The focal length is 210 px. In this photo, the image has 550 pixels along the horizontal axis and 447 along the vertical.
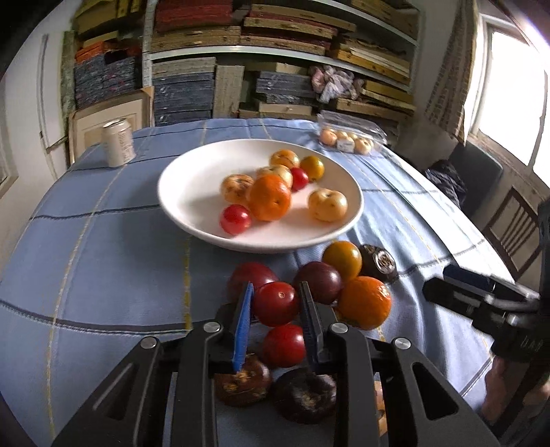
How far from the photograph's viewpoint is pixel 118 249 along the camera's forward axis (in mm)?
185

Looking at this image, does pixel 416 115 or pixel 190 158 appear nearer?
pixel 190 158

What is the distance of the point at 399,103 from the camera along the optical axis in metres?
1.15

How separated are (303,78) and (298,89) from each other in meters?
0.09

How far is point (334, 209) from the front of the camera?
21.8cm

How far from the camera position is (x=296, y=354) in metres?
0.12

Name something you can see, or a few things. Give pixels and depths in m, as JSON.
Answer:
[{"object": "can", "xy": [119, 142], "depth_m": 0.282}, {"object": "blue checked tablecloth", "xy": [103, 248], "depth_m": 0.182}, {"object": "red tomato", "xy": [276, 303], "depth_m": 0.110}]

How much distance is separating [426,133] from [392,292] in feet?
5.43

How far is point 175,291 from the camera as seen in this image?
6.49 inches

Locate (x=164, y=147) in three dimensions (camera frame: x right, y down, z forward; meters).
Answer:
(-0.244, -0.189, 0.386)

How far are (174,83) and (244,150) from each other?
1.11 metres

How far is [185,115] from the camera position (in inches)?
42.87

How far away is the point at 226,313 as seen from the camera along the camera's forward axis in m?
0.09

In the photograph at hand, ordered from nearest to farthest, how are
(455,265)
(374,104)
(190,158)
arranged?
(455,265), (190,158), (374,104)

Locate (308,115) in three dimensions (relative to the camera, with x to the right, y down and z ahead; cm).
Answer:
(21.6, -79.7, 124.5)

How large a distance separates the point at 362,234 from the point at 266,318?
184 mm

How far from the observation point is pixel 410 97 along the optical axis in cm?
117.2

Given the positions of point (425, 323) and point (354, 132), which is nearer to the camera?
point (425, 323)
